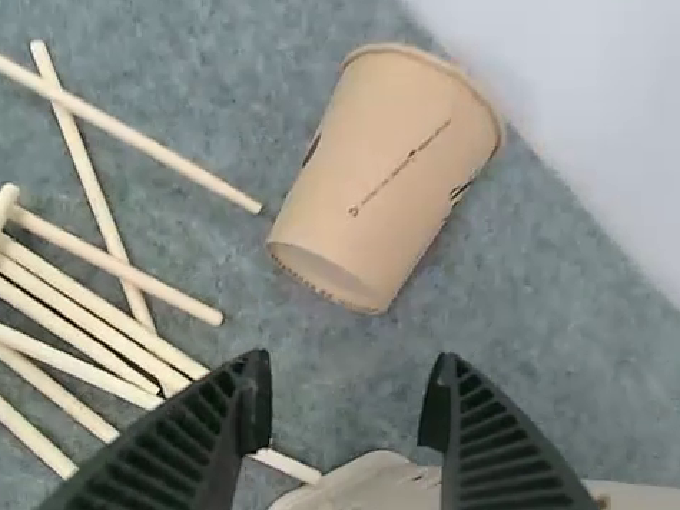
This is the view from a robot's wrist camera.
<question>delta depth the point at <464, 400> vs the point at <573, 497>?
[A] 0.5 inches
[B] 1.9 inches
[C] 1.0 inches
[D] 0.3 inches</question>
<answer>C</answer>
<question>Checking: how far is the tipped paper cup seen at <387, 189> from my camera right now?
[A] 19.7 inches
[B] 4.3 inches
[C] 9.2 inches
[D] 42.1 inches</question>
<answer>C</answer>
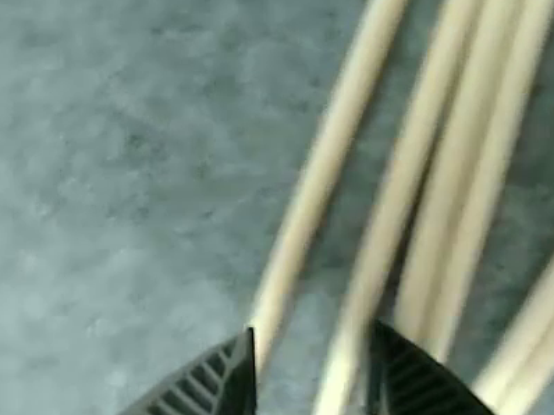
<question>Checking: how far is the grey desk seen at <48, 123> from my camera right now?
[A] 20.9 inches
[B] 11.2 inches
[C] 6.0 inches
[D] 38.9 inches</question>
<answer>C</answer>
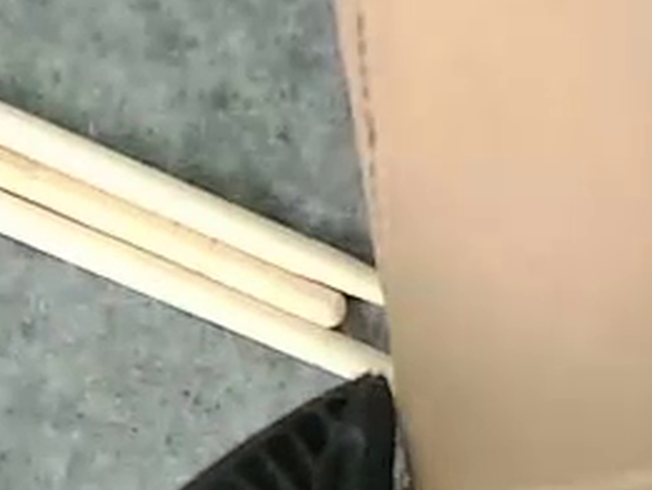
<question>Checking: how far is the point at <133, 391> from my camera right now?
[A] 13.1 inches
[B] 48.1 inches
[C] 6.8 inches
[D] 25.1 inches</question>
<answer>C</answer>
